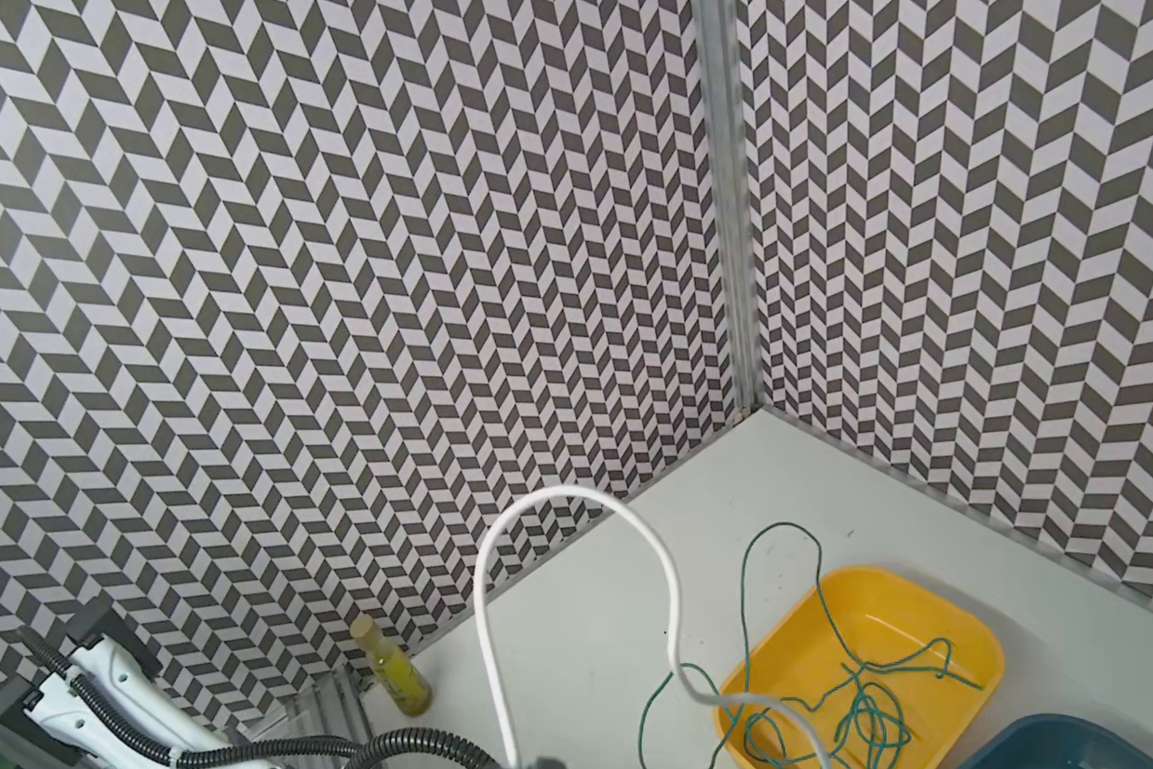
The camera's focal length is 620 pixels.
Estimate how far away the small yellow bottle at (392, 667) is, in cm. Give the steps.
True size ≈ 14.1 cm
Edge pixels: (356, 619), (424, 710)
Apparent size = √((424 − 356)² + (710 − 619)²) = 114 px
Distance = focal length × true size / apparent size = 620 × 14.1 / 114 = 76.7 cm
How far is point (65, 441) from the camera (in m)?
0.585
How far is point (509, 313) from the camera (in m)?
0.741
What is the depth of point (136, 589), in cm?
67.4
